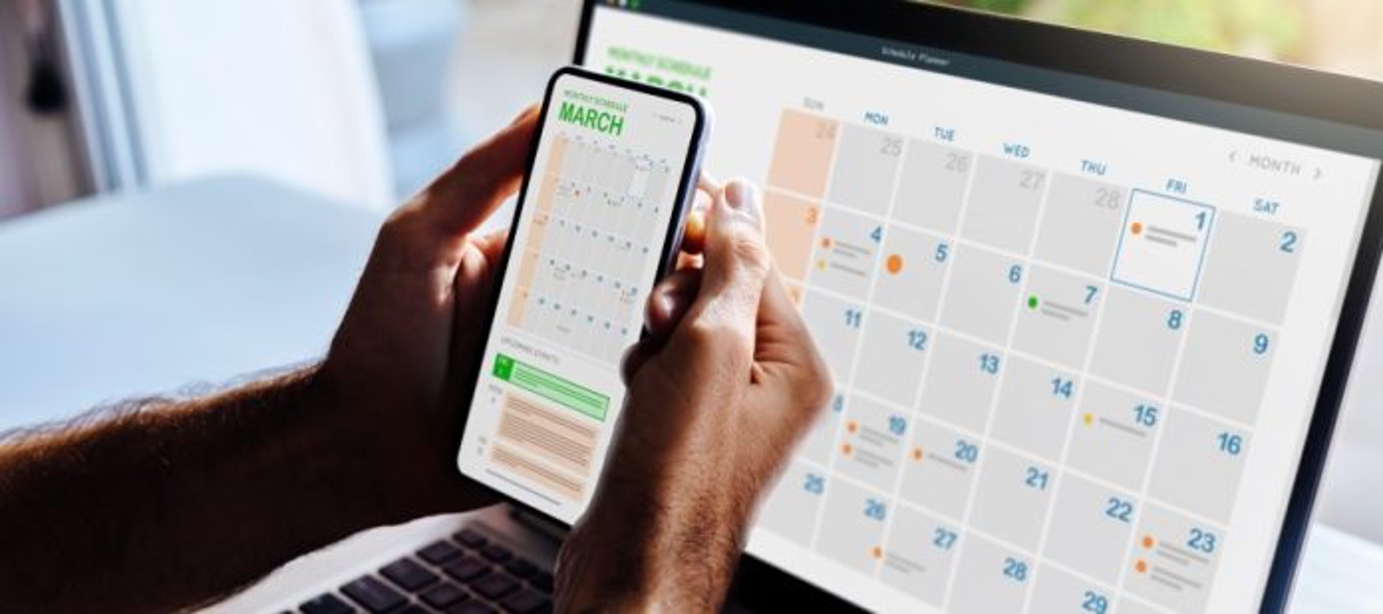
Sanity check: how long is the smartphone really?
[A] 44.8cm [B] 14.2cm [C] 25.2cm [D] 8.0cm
[B]
